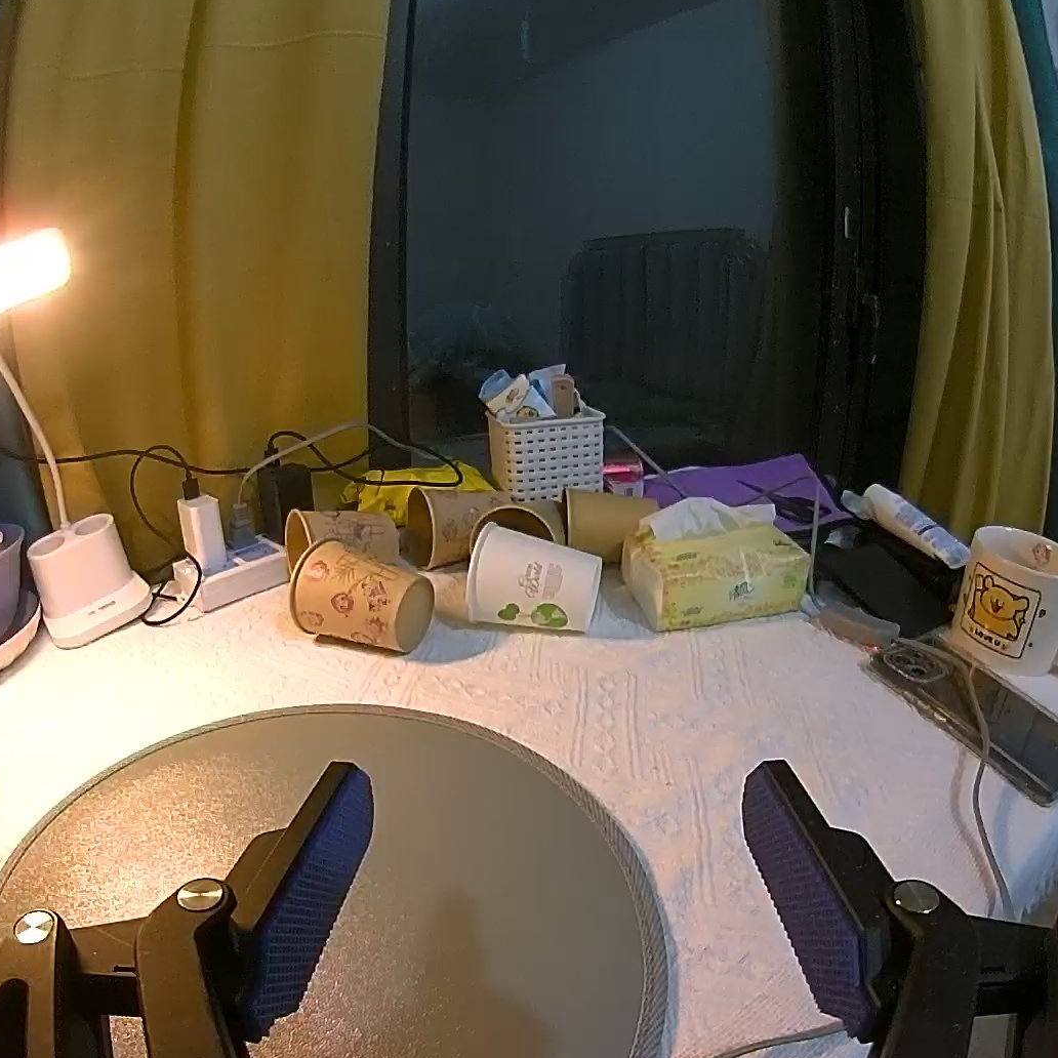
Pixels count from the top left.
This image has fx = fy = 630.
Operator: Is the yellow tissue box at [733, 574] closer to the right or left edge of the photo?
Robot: right
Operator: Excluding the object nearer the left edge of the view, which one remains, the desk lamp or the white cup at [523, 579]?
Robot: the white cup
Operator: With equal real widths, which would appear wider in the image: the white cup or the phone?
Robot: the phone
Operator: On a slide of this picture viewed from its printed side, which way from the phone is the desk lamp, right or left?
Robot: left
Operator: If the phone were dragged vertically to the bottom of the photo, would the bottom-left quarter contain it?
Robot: no
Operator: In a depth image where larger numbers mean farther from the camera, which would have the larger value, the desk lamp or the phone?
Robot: the desk lamp
